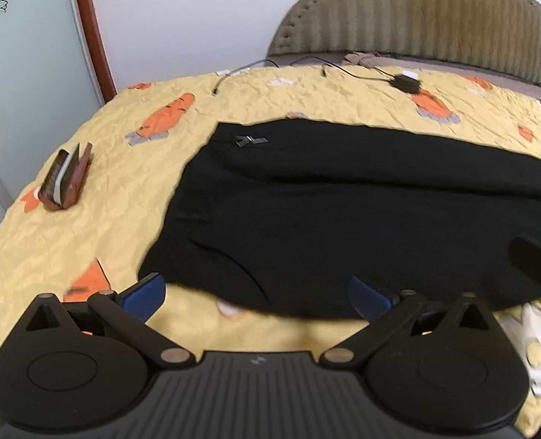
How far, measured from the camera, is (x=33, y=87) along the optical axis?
0.606m

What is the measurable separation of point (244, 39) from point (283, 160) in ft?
3.033

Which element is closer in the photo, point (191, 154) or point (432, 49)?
point (191, 154)

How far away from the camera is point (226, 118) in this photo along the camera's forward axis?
0.499 meters

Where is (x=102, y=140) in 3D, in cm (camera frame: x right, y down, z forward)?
(-34.7, -16.2, 48.5)

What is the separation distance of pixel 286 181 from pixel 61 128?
97.8 cm

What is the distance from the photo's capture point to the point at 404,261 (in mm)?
243

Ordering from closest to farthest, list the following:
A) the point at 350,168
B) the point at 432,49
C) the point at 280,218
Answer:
the point at 280,218
the point at 350,168
the point at 432,49

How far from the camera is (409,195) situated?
30.9cm

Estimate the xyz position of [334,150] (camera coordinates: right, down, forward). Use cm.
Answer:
(9.0, -9.5, 37.4)

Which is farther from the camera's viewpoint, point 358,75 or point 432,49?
point 432,49

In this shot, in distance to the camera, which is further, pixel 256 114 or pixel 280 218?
pixel 256 114

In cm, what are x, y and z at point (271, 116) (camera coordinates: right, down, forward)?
(0.2, -19.2, 49.6)

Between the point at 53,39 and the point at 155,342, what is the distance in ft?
3.994

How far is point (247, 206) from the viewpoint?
31.0 centimetres

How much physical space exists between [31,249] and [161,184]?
0.215m

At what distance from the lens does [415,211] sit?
289 mm

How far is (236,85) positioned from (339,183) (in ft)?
1.482

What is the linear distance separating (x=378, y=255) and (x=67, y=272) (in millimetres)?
335

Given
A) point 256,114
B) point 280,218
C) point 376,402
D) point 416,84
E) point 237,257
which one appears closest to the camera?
point 376,402

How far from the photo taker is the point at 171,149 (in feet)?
1.403

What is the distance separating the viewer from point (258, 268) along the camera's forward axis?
0.251 m

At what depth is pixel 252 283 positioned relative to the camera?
0.242 meters
